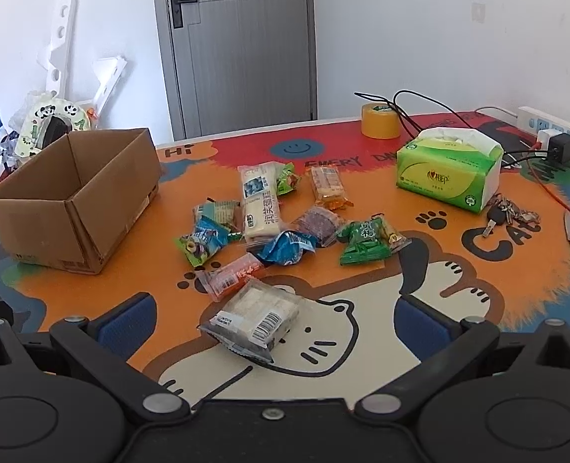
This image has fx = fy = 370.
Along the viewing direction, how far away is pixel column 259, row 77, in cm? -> 203.9 centimeters
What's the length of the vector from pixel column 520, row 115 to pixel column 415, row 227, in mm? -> 497 millimeters
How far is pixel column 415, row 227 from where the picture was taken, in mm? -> 439 millimeters
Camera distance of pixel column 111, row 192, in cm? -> 39.6 centimeters
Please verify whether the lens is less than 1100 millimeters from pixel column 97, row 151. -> yep
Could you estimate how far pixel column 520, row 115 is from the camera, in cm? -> 67.4 centimeters
